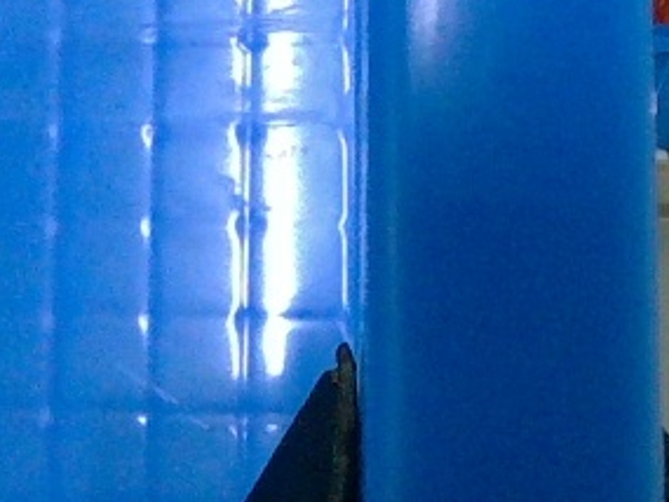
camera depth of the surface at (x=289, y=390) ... 213 millimeters.
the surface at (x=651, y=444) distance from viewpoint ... 63 millimeters.
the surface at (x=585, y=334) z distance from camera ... 63 millimeters.
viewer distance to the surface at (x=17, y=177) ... 211 millimeters.
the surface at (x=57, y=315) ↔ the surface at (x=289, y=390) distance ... 54 millimeters.
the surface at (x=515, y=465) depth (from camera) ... 64 millimeters.
